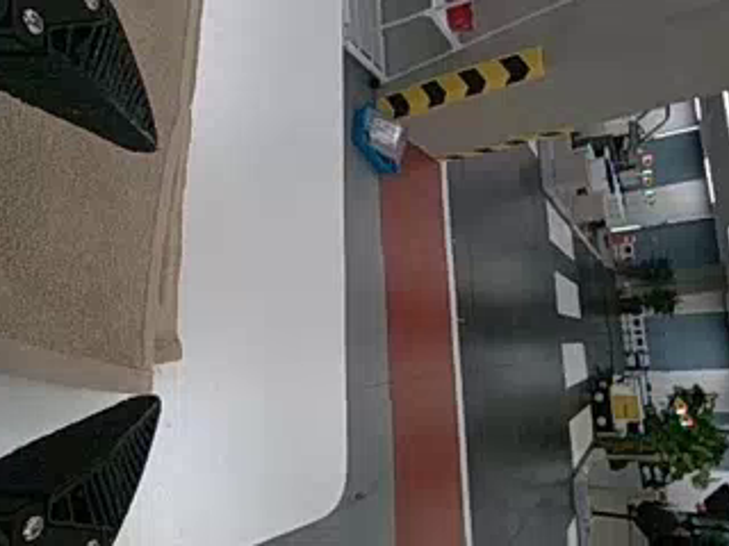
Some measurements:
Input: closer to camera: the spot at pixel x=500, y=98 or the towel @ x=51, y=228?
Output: the towel @ x=51, y=228
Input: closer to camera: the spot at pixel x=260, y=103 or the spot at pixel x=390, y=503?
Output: the spot at pixel x=260, y=103
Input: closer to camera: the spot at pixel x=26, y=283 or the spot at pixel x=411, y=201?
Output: the spot at pixel x=26, y=283
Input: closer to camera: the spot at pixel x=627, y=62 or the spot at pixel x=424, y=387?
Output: the spot at pixel x=627, y=62
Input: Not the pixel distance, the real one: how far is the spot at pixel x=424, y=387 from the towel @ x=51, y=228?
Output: 2.46 meters
